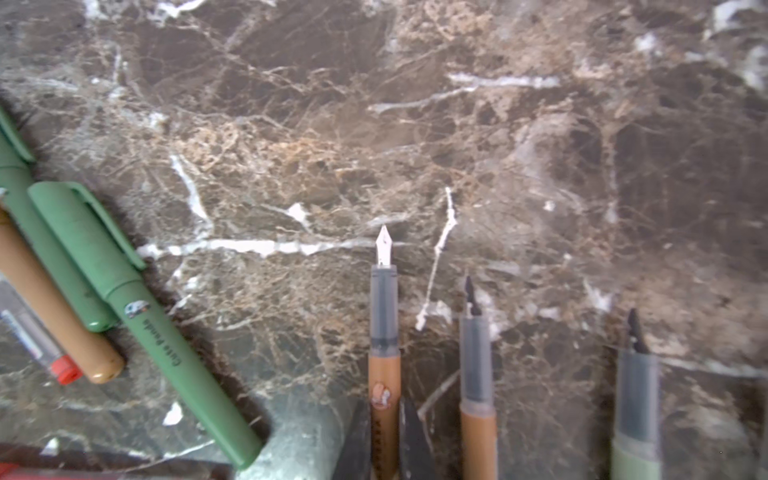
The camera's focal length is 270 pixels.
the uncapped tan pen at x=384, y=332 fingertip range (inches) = 0.9
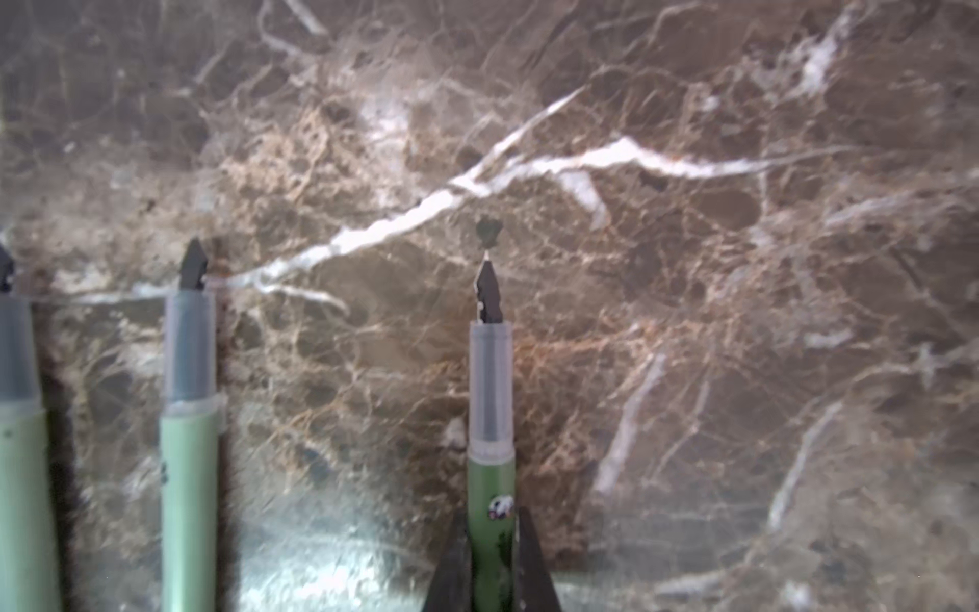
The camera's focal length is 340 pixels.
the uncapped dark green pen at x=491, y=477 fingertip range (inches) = 0.7
